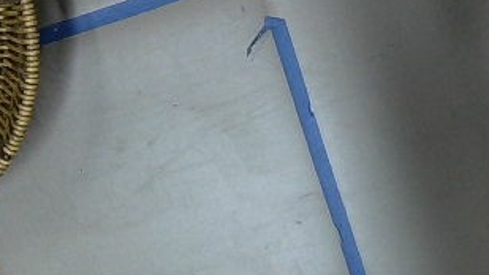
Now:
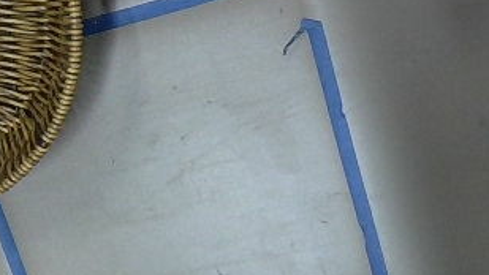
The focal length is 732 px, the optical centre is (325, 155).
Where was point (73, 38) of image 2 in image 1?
[29, 48]
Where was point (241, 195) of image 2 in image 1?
[212, 198]
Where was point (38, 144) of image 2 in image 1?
[1, 157]
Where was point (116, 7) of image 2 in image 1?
[76, 12]
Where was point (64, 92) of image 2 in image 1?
[23, 103]
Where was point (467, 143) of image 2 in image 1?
[440, 136]
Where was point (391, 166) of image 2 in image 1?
[363, 164]
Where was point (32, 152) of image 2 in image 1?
out of view
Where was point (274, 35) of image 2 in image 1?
[237, 35]
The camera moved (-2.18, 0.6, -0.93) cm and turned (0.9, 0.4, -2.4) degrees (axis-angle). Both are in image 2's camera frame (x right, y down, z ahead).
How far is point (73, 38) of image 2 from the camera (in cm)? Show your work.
In image 1: (29, 48)
Lens distortion: small
Corrected for the turn = (29, 48) rotated by (-0.9, -0.4, 2.4) degrees = (28, 47)
Shift in x = 28 - 73 = -45 px
Pixels from centre = 28 - 325 = -297 px
Depth = (focal length · move right - pixels from centre · move ahead) / shift = (732 · (-2.18) - (-297) · (-0.93)) / (-45) = (-1595.76 - 276.21) / (-45) = -1871.97 / (-45) = 41.6 cm
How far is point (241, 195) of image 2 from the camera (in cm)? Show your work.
In image 1: (212, 198)
Lens distortion: small
Corrected for the turn = (212, 198) rotated by (-0.9, -0.4, 2.4) degrees = (205, 205)
Shift in x = 205 - 241 = -36 px
Pixels from centre = 205 - 325 = -120 px
Depth = (focal length · move right - pixels from centre · move ahead) / shift = (732 · (-2.18) - (-120) · (-0.93)) / (-36) = (-1595.76 - 111.6) / (-36) = -1707.36 / (-36) = 47.4 cm
